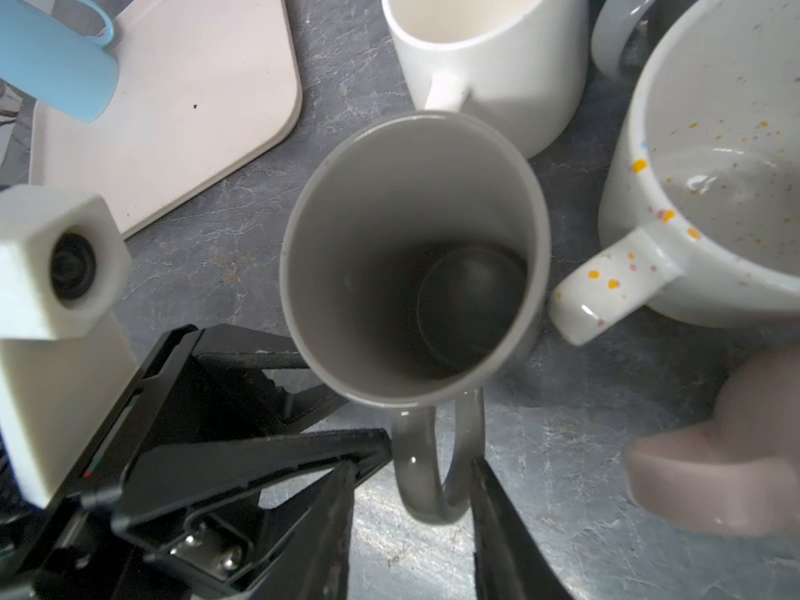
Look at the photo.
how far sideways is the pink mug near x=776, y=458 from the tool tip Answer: Right: 9.0 cm.
